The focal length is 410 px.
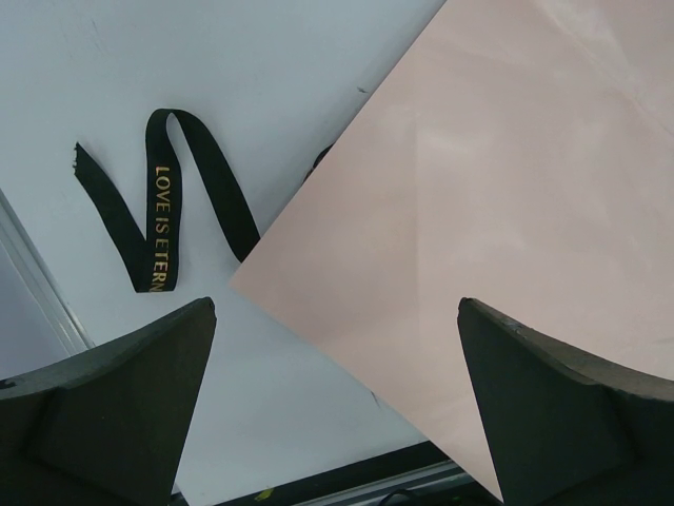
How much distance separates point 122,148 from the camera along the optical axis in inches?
11.97

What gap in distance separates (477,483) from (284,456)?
16.2 cm

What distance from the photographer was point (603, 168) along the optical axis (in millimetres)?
271

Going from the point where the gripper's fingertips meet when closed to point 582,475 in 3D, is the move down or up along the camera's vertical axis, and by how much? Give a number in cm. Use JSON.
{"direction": "down", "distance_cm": 2.2}

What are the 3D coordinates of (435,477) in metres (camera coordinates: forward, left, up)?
(0.341, -0.078, -0.181)

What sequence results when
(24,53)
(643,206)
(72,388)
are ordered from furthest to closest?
(24,53) > (643,206) > (72,388)

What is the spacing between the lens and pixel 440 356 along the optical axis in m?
0.311

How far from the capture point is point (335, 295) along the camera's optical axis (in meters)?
0.307

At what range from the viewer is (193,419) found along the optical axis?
35.3 centimetres

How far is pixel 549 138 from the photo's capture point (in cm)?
27.0

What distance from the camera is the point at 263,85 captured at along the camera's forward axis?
0.284m

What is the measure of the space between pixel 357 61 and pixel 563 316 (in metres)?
0.230

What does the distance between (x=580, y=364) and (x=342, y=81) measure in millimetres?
244

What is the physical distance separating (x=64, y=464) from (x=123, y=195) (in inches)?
11.17

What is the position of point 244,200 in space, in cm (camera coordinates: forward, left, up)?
(30.5, 7.1, 4.3)

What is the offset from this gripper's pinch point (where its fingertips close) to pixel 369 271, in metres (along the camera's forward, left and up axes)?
(0.152, -0.022, 0.009)

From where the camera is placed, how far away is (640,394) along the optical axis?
6.3 cm

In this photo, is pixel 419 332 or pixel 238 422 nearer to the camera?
pixel 419 332

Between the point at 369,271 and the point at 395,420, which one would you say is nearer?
the point at 369,271

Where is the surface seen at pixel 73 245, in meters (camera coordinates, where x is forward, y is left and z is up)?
(0.327, 0.214, 0.012)

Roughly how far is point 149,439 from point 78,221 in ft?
0.931

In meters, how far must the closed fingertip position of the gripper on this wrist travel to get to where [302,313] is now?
0.168

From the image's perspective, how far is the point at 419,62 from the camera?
10.48 inches

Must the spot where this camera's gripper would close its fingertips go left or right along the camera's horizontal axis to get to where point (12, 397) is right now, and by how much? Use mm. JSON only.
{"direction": "left", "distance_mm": 47}

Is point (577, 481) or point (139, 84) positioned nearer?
point (577, 481)

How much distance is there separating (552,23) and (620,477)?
0.905 ft

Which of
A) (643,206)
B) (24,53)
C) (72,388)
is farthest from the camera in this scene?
(24,53)
